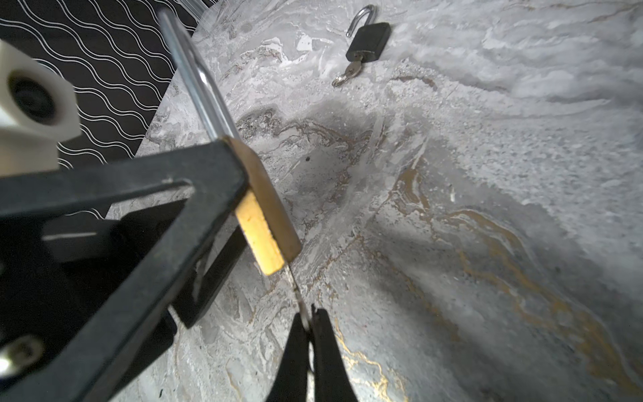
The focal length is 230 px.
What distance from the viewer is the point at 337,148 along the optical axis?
7.62 inches

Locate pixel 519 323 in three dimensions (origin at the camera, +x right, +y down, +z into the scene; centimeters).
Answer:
(9.5, 5.4, 10.1)

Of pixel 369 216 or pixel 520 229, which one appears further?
pixel 369 216

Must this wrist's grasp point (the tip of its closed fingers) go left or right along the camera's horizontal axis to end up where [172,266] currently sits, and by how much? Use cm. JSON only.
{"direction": "left", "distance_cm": 3.6}

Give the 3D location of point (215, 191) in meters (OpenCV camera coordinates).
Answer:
(-0.028, -0.001, 0.065)

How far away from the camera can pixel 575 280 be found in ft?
0.315

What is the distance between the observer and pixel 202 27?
562mm

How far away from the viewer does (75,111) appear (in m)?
0.114

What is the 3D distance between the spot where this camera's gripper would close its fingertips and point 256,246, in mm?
45

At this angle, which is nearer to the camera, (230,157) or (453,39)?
(230,157)

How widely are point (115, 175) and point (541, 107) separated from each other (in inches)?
7.59

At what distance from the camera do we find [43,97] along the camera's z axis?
0.338 feet

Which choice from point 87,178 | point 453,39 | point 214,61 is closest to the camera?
point 87,178

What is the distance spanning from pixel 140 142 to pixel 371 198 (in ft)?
2.208

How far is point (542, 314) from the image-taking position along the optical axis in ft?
0.322

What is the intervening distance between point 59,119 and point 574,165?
24.7 centimetres

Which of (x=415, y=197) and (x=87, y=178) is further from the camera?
(x=415, y=197)

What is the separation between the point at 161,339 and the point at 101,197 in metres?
0.074

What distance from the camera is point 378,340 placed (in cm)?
13.0

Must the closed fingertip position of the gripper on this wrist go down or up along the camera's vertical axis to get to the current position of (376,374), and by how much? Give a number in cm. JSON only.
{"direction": "down", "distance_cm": 4.4}

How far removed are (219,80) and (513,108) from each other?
0.401 metres

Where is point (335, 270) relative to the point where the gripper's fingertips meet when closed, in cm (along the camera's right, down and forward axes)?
(1.9, 0.0, 6.5)

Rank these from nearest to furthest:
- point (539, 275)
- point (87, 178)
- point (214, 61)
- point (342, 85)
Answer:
point (87, 178), point (539, 275), point (342, 85), point (214, 61)

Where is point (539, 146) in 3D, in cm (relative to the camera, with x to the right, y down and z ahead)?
(12.0, -2.4, 11.7)

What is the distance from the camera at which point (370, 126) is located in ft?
0.596

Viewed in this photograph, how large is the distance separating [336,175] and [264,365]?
14.6 centimetres

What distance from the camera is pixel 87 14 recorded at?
0.491 metres
